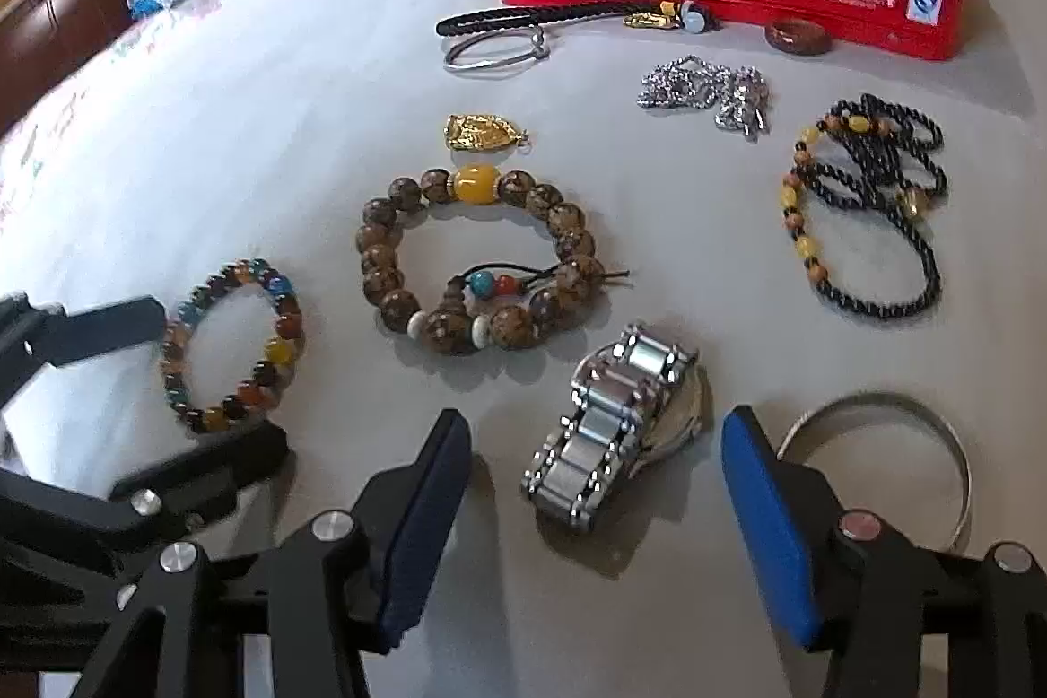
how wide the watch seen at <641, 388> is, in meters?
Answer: Around 0.024 meters across.
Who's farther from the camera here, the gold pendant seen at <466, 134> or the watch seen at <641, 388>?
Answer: The more distant is the gold pendant.
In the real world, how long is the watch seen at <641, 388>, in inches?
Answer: I'd say 1.9 inches.
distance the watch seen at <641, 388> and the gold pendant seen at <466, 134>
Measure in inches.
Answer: I'd say 4.8 inches.
